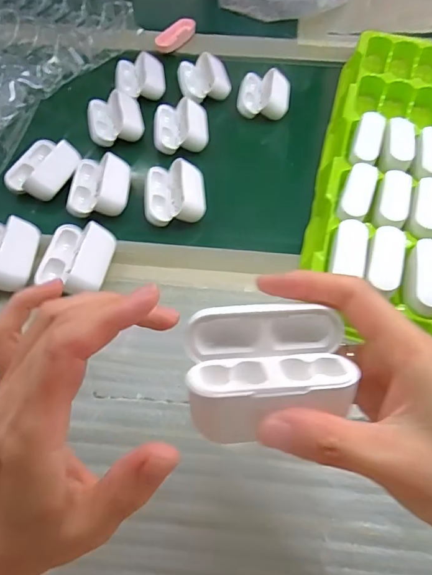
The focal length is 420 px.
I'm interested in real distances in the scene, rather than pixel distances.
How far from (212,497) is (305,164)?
0.32m

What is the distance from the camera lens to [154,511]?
26.0 centimetres

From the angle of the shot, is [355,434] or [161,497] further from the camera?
[161,497]

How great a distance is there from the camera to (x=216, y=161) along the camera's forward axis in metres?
0.44

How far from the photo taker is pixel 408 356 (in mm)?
158

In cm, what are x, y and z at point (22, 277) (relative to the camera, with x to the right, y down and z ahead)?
(-15.4, -0.8, 33.5)

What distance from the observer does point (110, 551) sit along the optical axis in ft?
0.82

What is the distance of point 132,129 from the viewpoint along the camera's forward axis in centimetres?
44.0

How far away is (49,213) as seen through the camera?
41.7 cm

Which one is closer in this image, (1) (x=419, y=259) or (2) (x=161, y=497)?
(2) (x=161, y=497)

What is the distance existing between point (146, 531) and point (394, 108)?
0.48 m

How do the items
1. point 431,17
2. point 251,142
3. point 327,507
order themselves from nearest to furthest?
1. point 327,507
2. point 251,142
3. point 431,17

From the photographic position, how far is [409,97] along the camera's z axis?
0.46 meters

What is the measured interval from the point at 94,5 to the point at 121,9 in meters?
0.04

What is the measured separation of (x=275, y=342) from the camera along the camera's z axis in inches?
6.96

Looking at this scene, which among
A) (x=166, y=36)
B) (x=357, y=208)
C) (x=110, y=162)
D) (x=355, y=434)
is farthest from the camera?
(x=166, y=36)

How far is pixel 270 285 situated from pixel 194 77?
0.40 meters

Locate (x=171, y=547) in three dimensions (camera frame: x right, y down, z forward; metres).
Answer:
(-0.027, 0.157, 0.253)

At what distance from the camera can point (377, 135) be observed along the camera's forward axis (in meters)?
0.40

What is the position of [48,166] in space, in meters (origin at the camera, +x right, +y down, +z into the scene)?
(-0.159, -0.115, 0.402)

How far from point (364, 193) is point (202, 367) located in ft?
0.85

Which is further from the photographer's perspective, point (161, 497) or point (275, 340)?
point (161, 497)

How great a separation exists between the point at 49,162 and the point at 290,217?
23.8cm
